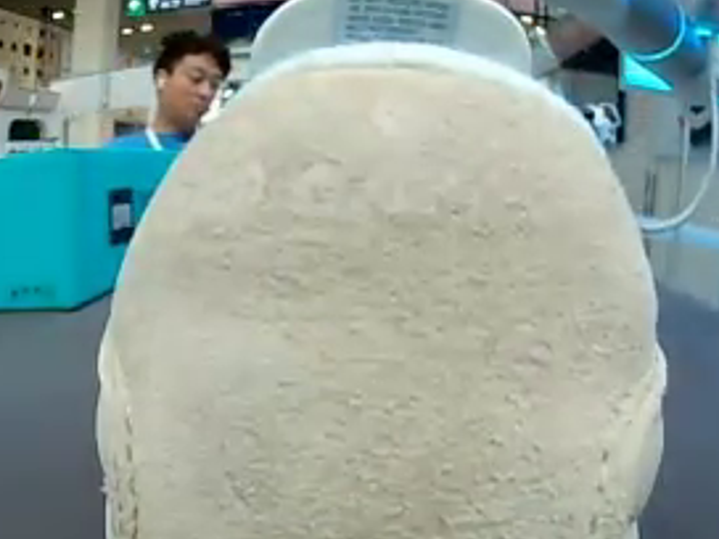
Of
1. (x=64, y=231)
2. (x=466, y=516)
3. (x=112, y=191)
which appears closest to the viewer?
(x=466, y=516)

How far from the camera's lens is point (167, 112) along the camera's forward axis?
4.676ft

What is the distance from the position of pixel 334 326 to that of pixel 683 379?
1.129 feet

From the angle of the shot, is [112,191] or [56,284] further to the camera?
[112,191]

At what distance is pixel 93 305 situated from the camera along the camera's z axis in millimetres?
453

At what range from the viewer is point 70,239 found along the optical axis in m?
0.43

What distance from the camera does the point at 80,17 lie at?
625.0 cm

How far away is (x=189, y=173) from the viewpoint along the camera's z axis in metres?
0.06

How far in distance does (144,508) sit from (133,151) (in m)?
0.55

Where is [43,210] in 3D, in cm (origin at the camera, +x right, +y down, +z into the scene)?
(-26.3, -6.3, 41.9)

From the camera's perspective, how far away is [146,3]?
625.0 cm

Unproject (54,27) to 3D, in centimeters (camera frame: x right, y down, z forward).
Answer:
(-419.3, -366.6, 655.8)

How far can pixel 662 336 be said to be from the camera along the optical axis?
16.61 inches

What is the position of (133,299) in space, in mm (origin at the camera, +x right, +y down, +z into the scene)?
(-27, 3, 63)

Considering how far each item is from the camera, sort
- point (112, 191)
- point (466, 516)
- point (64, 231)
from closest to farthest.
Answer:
point (466, 516) < point (64, 231) < point (112, 191)

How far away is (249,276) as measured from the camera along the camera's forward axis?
2.34 inches

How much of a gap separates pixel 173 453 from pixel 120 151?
1.713 feet

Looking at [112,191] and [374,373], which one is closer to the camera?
[374,373]

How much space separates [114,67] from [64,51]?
1.04m

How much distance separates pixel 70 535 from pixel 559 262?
6.71 inches

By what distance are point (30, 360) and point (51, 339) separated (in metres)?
0.05

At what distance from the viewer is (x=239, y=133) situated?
0.208ft

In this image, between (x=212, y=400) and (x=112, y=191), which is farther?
(x=112, y=191)
